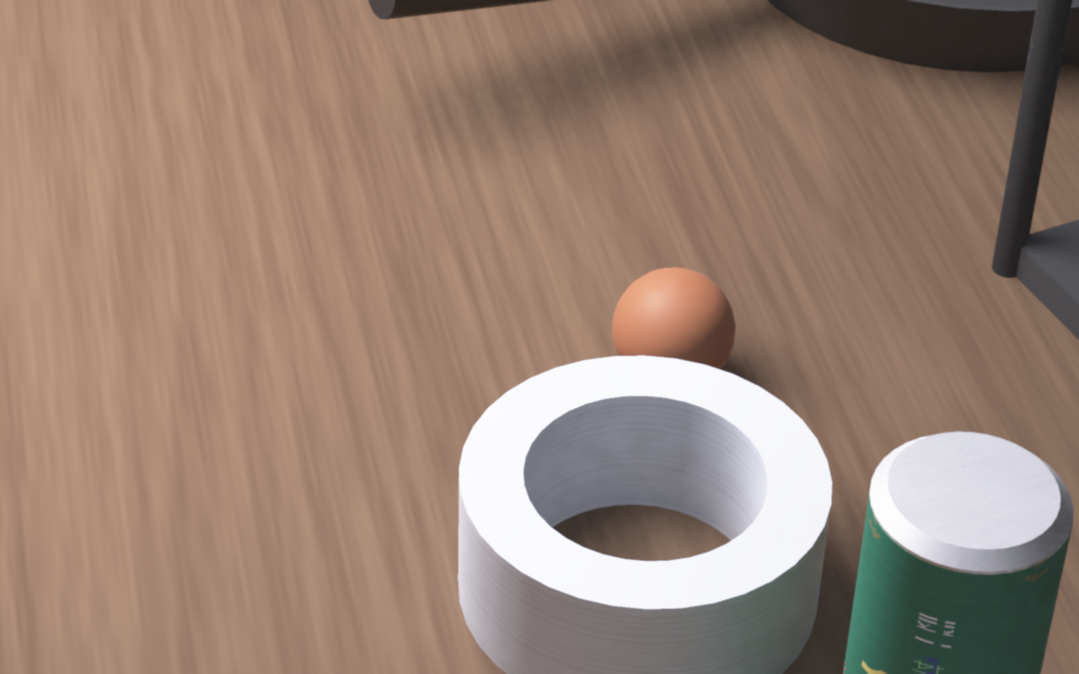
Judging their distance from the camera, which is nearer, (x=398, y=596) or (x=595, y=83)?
(x=398, y=596)

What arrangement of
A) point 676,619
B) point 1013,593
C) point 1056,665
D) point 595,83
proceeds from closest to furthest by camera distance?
point 1013,593 → point 676,619 → point 1056,665 → point 595,83

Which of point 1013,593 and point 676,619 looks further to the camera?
point 676,619

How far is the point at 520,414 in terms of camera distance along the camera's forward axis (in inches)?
32.62

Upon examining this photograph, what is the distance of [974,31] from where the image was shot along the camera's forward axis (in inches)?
41.07

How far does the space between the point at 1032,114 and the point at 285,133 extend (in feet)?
0.964

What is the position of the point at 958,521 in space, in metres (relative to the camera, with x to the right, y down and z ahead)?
(0.108, 0.047, 0.670)

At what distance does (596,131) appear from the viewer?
1.034 m

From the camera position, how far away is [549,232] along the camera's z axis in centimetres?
98.2

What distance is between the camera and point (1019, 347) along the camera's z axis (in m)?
0.937

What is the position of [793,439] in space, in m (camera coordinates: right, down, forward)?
(0.080, 0.032, 0.823)

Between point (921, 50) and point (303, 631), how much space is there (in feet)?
1.298

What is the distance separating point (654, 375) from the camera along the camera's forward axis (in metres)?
0.845

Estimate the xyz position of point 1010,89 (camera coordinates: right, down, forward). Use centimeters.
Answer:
(19.2, -10.1, 106.4)

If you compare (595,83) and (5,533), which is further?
(595,83)

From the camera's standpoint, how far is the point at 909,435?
89.8cm

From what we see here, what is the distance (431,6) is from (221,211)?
0.112 metres

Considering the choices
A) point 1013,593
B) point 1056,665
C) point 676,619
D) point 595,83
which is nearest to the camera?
point 1013,593

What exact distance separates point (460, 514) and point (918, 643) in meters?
0.176

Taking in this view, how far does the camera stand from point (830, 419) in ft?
2.964

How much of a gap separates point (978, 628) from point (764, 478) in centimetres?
15.1

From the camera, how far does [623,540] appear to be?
85.4 centimetres

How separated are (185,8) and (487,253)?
0.209m
